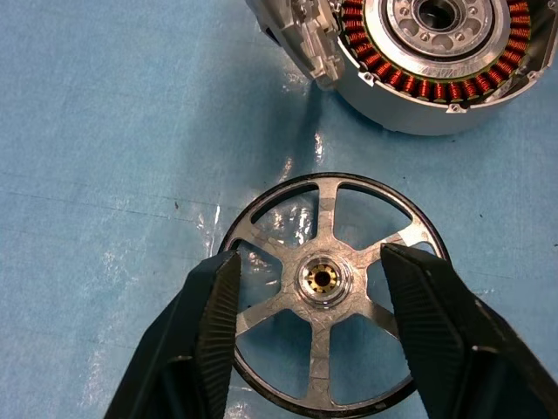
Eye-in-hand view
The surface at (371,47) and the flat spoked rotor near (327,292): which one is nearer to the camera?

flat spoked rotor near (327,292)

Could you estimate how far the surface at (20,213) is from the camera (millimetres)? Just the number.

158

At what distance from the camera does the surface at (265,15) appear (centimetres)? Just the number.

8.9

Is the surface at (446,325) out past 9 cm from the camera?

No.

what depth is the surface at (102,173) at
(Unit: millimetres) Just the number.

161

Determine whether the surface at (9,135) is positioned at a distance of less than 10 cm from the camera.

No.

